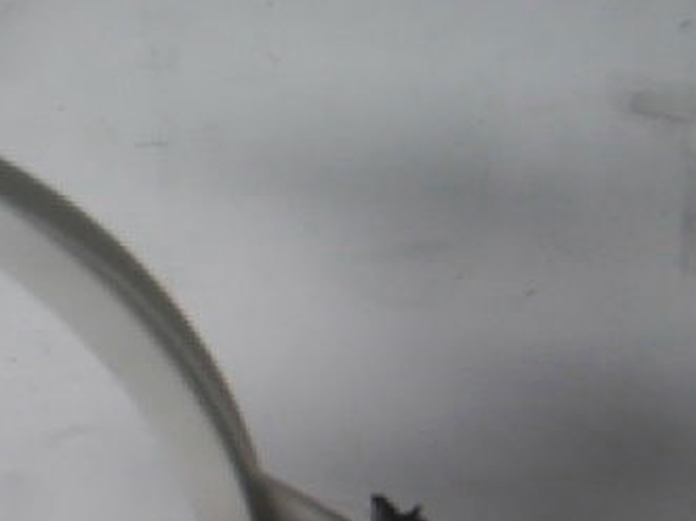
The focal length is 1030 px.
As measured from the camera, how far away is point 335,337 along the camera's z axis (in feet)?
0.938

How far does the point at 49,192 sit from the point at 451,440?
19.3cm

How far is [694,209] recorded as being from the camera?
0.937ft

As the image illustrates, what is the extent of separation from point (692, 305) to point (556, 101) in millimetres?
66

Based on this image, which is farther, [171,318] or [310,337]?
[310,337]

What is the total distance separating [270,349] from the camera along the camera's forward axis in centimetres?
28.6

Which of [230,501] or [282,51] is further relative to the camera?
[282,51]

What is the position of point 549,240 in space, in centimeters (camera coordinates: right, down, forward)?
(5.4, -0.5, 28.6)

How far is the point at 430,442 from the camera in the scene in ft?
0.939

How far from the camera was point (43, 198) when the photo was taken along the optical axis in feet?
0.358

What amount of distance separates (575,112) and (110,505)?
0.167m

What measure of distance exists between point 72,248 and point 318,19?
0.194 meters

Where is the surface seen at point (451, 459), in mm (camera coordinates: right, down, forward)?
(28, 55, 286)

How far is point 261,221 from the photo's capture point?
28.6cm

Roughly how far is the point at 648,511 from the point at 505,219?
3.50 inches

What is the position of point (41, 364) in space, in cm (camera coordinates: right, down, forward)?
(-8.6, 2.9, 28.5)

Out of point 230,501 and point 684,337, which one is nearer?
point 230,501

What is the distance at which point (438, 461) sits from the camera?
28.6cm

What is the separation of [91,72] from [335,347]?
101 millimetres

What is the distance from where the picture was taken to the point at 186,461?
10.7 cm

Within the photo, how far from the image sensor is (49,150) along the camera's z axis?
0.935ft
